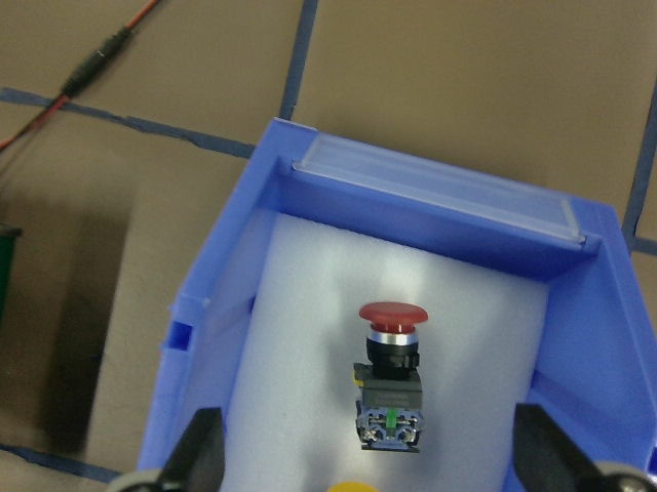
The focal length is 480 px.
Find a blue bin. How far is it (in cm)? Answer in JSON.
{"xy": [559, 240], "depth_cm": 24.8}
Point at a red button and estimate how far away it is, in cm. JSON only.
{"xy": [388, 317], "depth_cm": 24.9}
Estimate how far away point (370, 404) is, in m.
0.243
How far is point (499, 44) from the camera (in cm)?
31.6
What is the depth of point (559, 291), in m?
0.274
